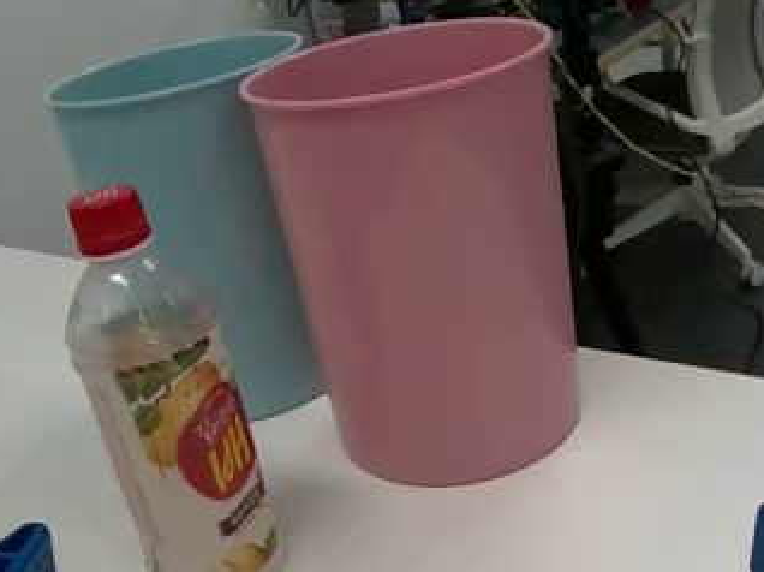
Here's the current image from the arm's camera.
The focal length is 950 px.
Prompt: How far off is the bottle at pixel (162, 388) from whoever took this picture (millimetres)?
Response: 408 millimetres

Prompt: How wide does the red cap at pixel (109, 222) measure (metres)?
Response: 0.029 metres

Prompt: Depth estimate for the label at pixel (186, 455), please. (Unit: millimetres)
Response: 424 millimetres

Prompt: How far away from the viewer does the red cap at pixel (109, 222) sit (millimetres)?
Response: 396 millimetres

